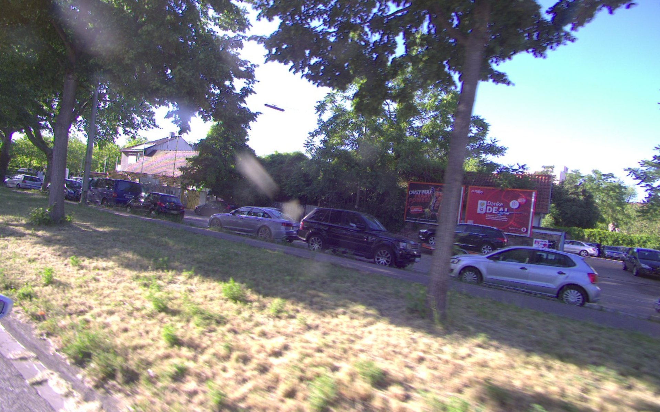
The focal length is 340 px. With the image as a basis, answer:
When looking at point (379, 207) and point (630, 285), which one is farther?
point (379, 207)

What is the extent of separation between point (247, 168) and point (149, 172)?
63.8 feet

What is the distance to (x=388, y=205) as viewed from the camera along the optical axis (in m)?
24.2

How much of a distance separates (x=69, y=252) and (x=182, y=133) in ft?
13.5

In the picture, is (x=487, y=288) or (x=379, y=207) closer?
(x=487, y=288)

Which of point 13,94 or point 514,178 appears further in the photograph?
point 514,178

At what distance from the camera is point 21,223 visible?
31.3 feet

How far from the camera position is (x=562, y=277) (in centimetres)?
884

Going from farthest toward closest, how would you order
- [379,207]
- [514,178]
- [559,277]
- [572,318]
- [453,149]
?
[379,207]
[514,178]
[559,277]
[572,318]
[453,149]

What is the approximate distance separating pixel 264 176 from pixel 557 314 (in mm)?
26676

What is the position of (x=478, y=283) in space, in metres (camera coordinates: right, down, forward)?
(4.16, 1.87, 9.63)

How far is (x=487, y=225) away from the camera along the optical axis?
21344mm

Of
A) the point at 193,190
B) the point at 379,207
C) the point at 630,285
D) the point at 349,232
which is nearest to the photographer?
the point at 349,232

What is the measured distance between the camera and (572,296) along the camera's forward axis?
28.5ft

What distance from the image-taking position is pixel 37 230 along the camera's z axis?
856 cm

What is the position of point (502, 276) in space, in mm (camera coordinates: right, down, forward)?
(4781, 1666, 9497)

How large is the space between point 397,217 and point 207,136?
72.4 ft

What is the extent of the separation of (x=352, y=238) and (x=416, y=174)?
1369 centimetres

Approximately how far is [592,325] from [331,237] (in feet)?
26.5

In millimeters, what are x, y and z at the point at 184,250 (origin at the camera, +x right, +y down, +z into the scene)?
(-3554, 833, 8224)

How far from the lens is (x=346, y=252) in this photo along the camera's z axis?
1171 centimetres

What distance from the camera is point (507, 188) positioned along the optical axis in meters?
21.0

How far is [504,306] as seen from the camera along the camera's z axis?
6.32 m
